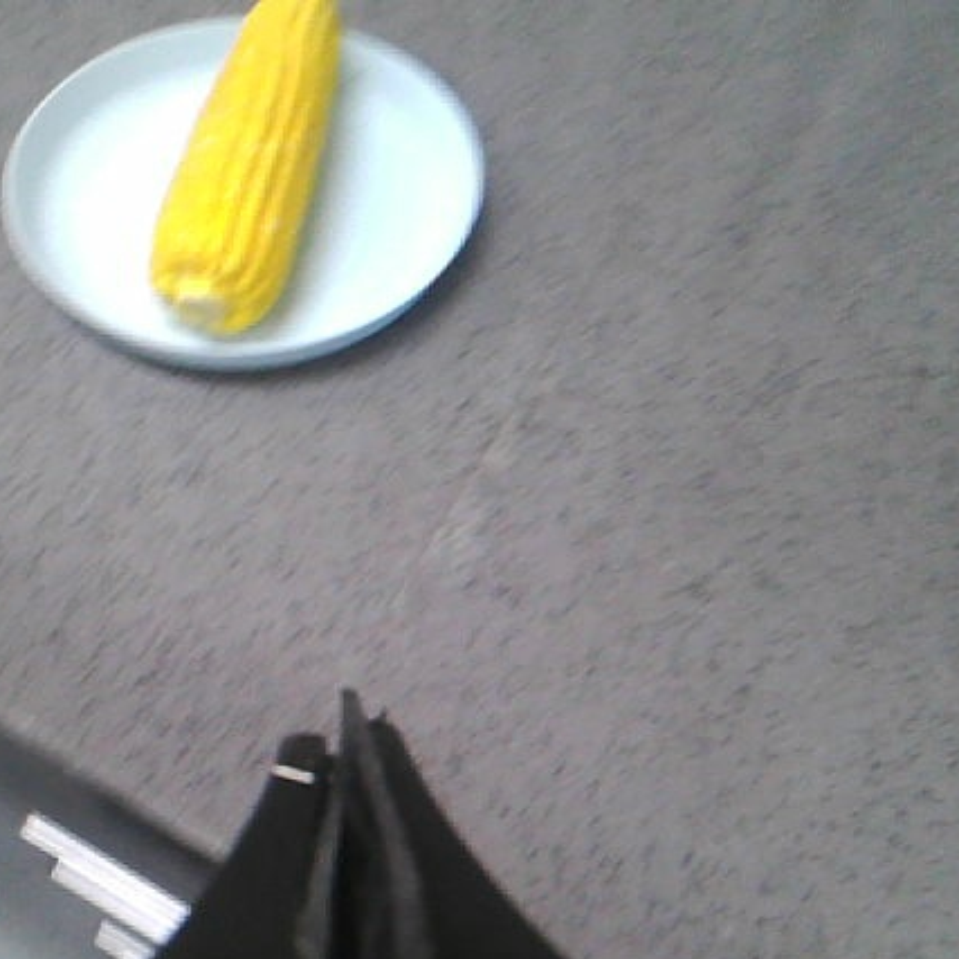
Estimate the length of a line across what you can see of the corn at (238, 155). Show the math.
Physical span ≈ 4.9 cm
Opposite edges: (189, 139), (315, 181)
Span in the image = sqrt((315 - 189)^2 + (181 - 139)^2) = 133 px
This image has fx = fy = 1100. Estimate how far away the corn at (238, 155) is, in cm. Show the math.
Distance from the camera = focal length * physical span / span in the image = 1100 * 4.9 / 133 = 40.5 cm
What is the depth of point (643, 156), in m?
0.475
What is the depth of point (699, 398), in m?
0.405
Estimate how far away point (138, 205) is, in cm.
44.8
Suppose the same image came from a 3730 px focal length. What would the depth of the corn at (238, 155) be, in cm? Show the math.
Distance from the camera = focal length * physical span / span in the image = 3730 * 4.9 / 133 = 137.4 cm
